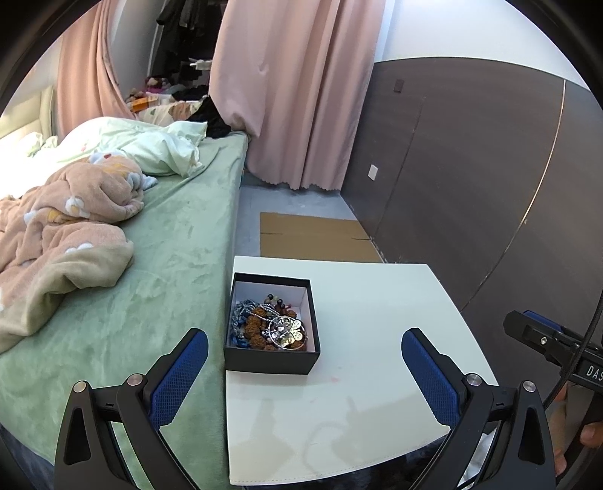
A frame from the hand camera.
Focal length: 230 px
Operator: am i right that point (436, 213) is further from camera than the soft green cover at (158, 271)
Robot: Yep.
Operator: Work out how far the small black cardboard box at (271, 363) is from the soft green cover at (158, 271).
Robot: About 252 mm.
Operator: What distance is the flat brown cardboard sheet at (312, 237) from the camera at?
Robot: About 1319 mm.
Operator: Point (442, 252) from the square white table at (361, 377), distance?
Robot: About 773 mm.
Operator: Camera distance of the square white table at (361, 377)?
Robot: About 275 mm.
